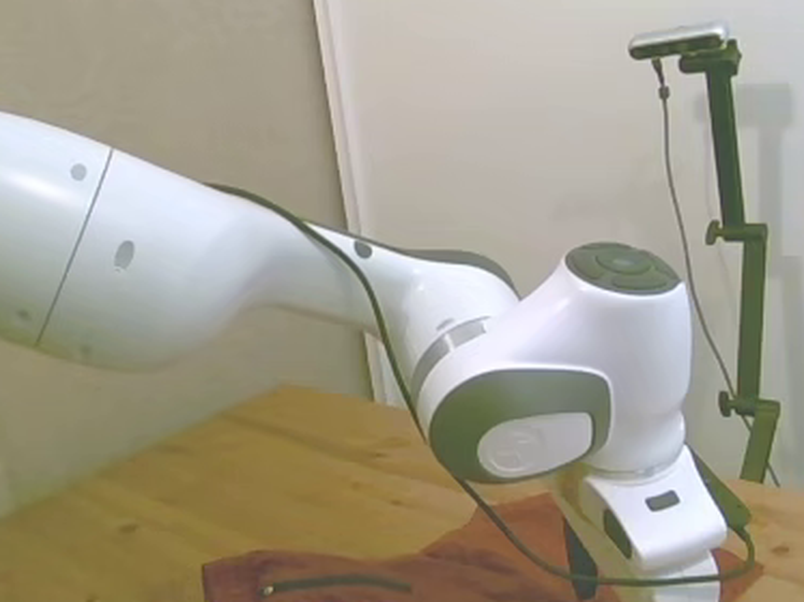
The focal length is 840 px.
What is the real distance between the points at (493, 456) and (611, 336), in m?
0.10
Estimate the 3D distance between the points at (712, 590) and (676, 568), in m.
0.03
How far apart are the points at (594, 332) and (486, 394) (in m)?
0.07
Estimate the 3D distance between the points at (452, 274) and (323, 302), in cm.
8.9
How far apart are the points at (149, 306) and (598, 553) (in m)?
0.39
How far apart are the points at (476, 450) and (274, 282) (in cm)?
15.9
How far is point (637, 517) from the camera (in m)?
0.52
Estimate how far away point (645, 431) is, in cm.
51.9
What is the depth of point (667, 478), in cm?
53.7
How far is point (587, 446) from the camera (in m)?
0.49
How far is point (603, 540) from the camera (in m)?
0.60
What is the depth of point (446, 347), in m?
0.50
